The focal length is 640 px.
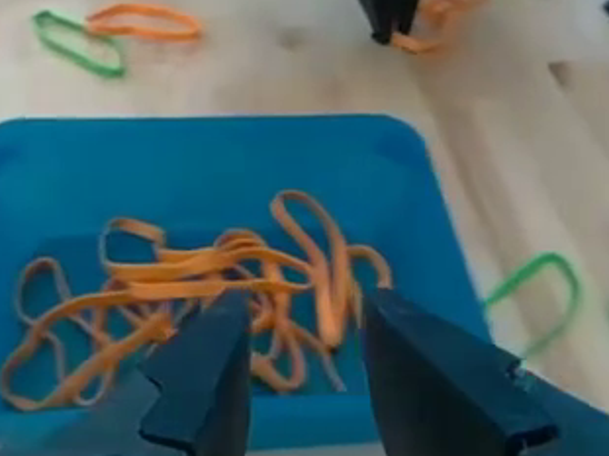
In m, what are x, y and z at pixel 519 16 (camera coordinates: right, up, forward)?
(0.151, 0.150, 0.459)

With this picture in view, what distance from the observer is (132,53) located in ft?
1.249

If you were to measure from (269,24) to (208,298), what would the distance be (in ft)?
0.723

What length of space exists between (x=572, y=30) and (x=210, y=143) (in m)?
0.305

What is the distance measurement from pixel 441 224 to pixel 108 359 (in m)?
0.141

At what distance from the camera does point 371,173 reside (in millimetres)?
298

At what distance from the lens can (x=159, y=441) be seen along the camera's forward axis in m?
0.059

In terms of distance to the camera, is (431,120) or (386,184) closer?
(386,184)

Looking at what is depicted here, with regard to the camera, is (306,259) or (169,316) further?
(306,259)

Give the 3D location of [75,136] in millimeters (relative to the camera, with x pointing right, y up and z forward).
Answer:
(-99, 40, 265)

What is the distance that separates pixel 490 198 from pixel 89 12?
0.275 meters

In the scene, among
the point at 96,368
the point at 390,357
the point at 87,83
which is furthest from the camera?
the point at 87,83

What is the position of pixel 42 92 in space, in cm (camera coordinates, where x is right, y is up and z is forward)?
(-15.1, 7.8, 35.1)

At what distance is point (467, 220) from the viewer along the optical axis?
33.7 centimetres

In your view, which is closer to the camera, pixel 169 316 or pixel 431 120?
pixel 169 316

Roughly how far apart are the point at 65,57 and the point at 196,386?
351mm

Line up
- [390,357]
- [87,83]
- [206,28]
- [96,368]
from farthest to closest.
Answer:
[206,28]
[87,83]
[96,368]
[390,357]

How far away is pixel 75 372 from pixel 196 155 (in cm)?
10.8

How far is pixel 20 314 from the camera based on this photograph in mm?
263

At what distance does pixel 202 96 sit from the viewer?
36.7 cm

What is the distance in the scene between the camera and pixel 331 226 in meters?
0.302

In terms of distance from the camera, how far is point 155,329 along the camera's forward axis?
0.261m

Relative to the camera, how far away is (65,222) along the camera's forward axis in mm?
293
